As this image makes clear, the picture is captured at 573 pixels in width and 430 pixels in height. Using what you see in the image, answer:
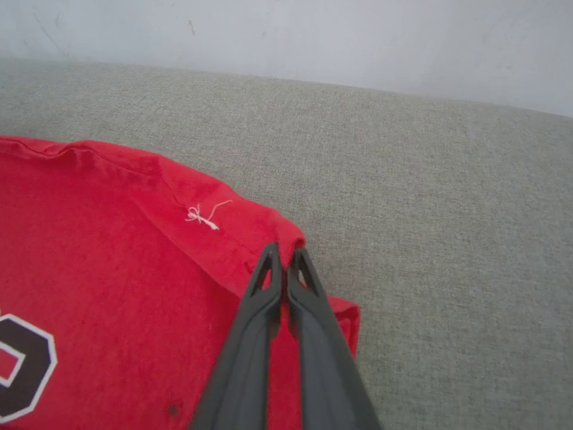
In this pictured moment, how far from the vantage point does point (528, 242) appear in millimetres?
202

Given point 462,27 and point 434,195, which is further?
point 462,27

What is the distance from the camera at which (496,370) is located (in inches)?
6.05

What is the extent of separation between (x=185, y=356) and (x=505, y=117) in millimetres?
370

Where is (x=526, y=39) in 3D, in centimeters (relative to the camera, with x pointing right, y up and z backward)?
(30.6, 22.4, -36.1)

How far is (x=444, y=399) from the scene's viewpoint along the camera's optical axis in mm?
146

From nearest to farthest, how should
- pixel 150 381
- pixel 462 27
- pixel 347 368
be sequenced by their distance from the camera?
pixel 347 368
pixel 150 381
pixel 462 27

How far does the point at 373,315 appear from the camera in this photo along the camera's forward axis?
0.168 m

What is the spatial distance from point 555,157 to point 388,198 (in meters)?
0.184

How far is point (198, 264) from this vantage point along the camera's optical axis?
0.171 m

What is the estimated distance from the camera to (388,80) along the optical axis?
442 millimetres

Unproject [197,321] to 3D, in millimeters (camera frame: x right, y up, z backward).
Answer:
(-48, -57, -157)

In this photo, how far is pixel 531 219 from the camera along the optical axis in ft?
0.704

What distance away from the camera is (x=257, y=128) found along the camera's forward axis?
26.6cm

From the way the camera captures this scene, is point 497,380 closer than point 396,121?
Yes

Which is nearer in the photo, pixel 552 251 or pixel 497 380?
pixel 497 380

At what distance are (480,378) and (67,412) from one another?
0.207 m

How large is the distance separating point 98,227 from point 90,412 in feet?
0.343

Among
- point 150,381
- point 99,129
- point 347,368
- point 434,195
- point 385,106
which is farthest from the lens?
point 385,106

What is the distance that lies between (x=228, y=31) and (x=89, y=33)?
0.789 feet

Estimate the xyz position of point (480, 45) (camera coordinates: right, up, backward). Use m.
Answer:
(0.256, 0.223, -0.379)

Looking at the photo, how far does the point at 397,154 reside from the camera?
0.251 m

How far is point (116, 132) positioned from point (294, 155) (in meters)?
0.157
